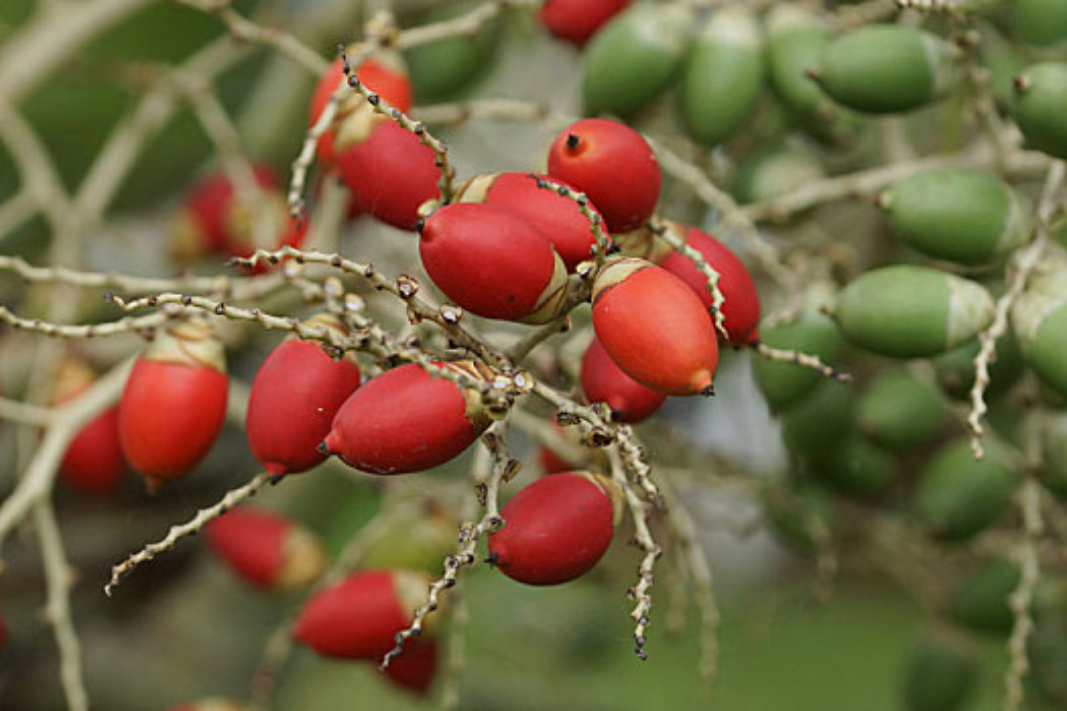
what depth is the dried branch at <185, 529> at
(Unit: m) Approximately 0.309m
How distant is the dried branch at <185, 529> from the green unripe fruit at <911, 311>? (Unit: m) Approximately 0.140m
depth of the oval red fruit at <405, 421>
(Unit: m) Approximately 0.290m
Determine whether point <661, 1> or point <446, 393> is closer to the camera. Point <446, 393>
